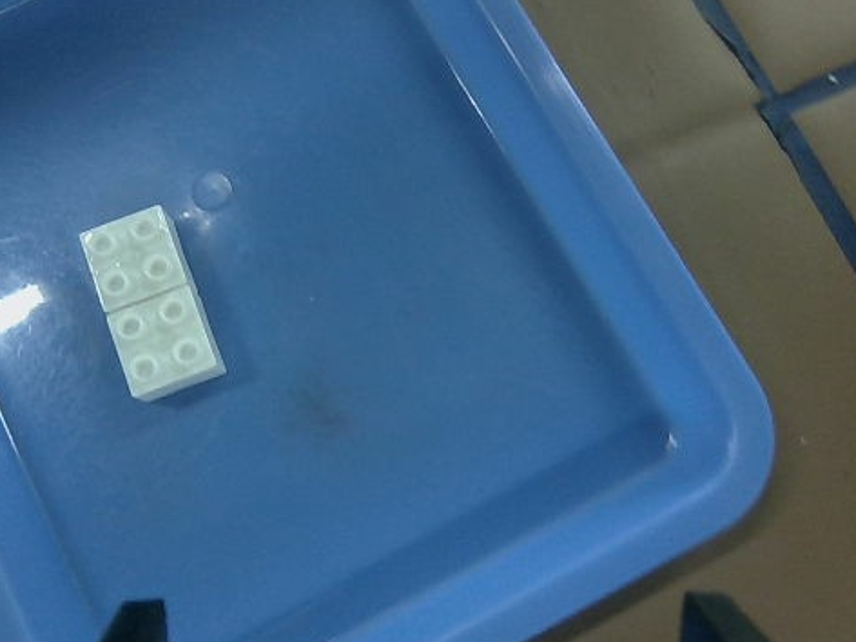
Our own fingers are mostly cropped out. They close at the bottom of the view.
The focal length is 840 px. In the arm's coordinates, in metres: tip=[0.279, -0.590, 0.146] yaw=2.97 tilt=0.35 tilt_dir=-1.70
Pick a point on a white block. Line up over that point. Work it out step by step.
White block: at (165, 347)
Where the gripper would land: (400, 571)
Gap right in the image ≈ -0.082 m
Gap up in the image ≈ 0.079 m
Image right, in the arm's axes = (cos(yaw), sin(yaw)) = (cos(2.97), sin(2.97)) = (-0.985, 0.171)
Image up, in the arm's axes = (-sin(yaw), cos(yaw)) = (-0.171, -0.985)
Move = gap right × image right + gap up × image up = -0.082 × (-0.985, 0.171) + 0.079 × (-0.171, -0.985) = (0.067, -0.092) m
Target = tip + move = (0.279, -0.590) + (0.067, -0.092) = (0.346, -0.682) m
Distance to move = √(0.067² + (-0.092)²) = 0.114 m
Lined up to begin with (within 0.02 m)? 0.114 ≥ 0.02, so no
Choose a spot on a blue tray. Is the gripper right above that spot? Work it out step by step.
Blue tray: at (485, 410)
Where the gripper would land: (400, 571)
Gap right in the image ≈ 0.033 m
Gap up in the image ≈ 0.056 m
Image right, in the arm's axes = (cos(yaw), sin(yaw)) = (cos(2.97), sin(2.97)) = (-0.985, 0.171)
Image up, in the arm's axes = (-sin(yaw), cos(yaw)) = (-0.171, -0.985)
Move = gap right × image right + gap up × image up = 0.033 × (-0.985, 0.171) + 0.056 × (-0.171, -0.985) = (-0.042, -0.050) m
Target = tip + move = (0.279, -0.590) + (-0.042, -0.050) = (0.237, -0.640) m
Distance to move = √((-0.042)² + (-0.050)²) = 0.065 m
Lined up (within 0.02 m)? 0.065 ≥ 0.02, so no
